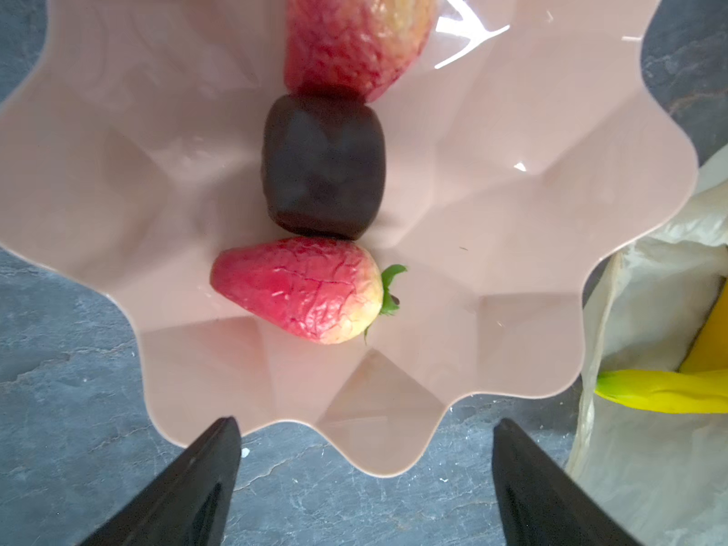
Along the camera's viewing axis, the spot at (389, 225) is 17.7 centimeters out.
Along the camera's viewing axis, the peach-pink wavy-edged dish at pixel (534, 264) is 16.4 centimeters out.
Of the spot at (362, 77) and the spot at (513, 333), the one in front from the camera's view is the spot at (362, 77).
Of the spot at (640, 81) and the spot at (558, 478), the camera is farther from the spot at (640, 81).
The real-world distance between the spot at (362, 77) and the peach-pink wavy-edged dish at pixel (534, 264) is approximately 12.3 centimeters.
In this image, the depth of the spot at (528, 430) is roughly 26.5 centimeters.
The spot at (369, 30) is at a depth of 9.9 centimeters.
